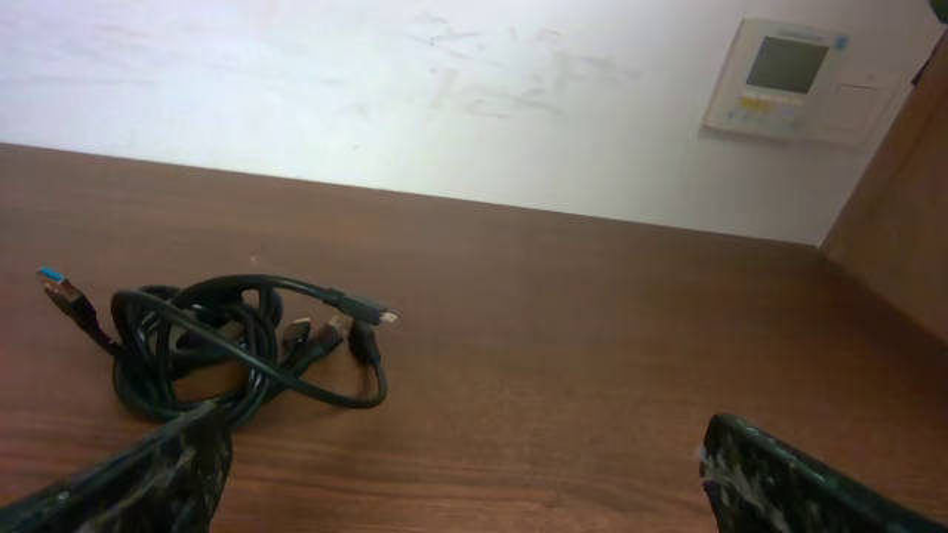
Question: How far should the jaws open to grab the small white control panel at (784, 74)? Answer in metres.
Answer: Roughly 0.12 m.

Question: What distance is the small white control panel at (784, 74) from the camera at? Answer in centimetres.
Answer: Roughly 56 cm.

